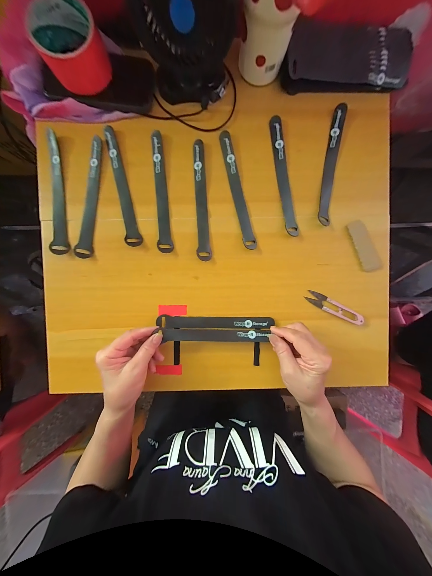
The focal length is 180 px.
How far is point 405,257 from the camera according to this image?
879 millimetres

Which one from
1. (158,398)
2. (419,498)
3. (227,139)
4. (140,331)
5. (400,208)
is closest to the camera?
(140,331)

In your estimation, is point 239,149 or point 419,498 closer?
point 239,149

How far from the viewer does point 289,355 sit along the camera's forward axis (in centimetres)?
26.7

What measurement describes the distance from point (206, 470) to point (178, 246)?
1.047 feet

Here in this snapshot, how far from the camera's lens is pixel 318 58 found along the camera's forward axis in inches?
11.34

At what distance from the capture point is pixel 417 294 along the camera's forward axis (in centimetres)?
86.6

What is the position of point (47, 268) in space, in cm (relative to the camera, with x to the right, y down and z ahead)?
(-28.7, -3.4, 31.2)

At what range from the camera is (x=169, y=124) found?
1.007 ft

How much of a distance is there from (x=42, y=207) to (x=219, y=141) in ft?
1.053

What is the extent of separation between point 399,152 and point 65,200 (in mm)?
1209

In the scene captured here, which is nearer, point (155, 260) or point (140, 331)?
point (140, 331)

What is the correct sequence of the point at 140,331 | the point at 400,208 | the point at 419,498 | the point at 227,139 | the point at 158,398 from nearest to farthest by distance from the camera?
the point at 140,331, the point at 227,139, the point at 158,398, the point at 400,208, the point at 419,498

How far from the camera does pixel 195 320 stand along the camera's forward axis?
31.8cm

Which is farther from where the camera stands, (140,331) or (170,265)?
(170,265)

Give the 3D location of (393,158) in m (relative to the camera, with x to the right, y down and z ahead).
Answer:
(0.778, -0.566, 0.804)

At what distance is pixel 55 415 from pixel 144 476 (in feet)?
3.051

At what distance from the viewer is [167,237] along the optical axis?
0.307 metres

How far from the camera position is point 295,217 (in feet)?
1.024

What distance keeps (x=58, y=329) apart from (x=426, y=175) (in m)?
1.347

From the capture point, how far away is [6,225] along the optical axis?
81.3 centimetres

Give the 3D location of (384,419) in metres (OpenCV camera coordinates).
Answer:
(0.857, 0.671, 0.936)

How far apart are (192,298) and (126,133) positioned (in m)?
0.295
